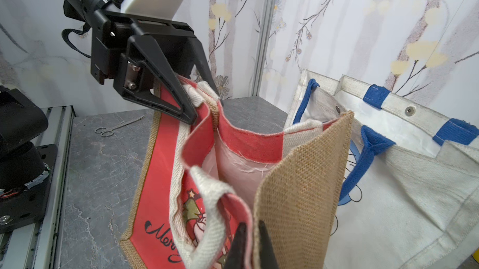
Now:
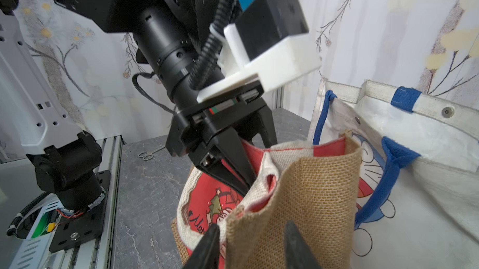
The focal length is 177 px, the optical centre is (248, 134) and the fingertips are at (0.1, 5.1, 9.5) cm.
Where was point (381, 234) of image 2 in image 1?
[348, 216]
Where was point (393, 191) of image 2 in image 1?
[364, 177]
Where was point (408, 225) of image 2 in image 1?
[372, 208]
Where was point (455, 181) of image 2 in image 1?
[422, 167]
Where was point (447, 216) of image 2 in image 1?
[408, 199]
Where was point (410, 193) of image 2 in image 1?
[378, 179]
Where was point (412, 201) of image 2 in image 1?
[379, 186]
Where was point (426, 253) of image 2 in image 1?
[385, 232]
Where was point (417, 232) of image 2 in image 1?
[380, 214]
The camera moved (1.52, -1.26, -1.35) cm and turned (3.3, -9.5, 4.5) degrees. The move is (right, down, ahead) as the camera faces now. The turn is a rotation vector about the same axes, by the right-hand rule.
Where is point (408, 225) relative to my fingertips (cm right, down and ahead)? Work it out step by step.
Match in image 1: (372, 208)
Lens distortion: small
With the camera's turn undone = (372, 208) rotated by (-3.3, 9.5, -4.5) degrees = (434, 220)
Shift in x = 434 - 408 = 26 px
Pixels from centre = 434 - 248 = 186 px
Depth = (focal length * move right - pixels from centre * move ahead) / shift = (177 * 1.52 - 186 * (-1.35)) / 26 = (269.04 - (-251.1)) / 26 = 520.14 / 26 = 20.0 cm
Right of the camera: about 18.1 cm
Down from the camera: about 9.8 cm
Offset = (right, down, depth) - fingertips = (18.1, 9.8, 20.0) - (0.1, 5.1, 9.5) = (18.0, 4.7, 10.5) cm
If I closed now, would that point be between the fingertips? no
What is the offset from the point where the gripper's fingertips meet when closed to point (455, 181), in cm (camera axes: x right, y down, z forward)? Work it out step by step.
Match in image 1: (422, 167)
Lens distortion: small
With the camera's turn undone = (422, 167) rotated by (-3.3, 9.5, -4.5) degrees = (498, 168)
Shift in x = 498 - 455 = 43 px
Pixels from centre = 498 - 248 = 250 px
Depth = (focal length * move right - pixels from centre * move ahead) / shift = (177 * 1.52 - 250 * (-1.35)) / 43 = (269.04 - (-337.5)) / 43 = 606.54 / 43 = 14.1 cm
Right of the camera: about 16.6 cm
Down from the camera: about 3.6 cm
Offset = (right, down, depth) - fingertips = (16.6, 3.6, 14.1) - (0.1, 5.1, 9.5) = (16.5, -1.5, 4.6) cm
If I closed now, would that point be between the fingertips? no
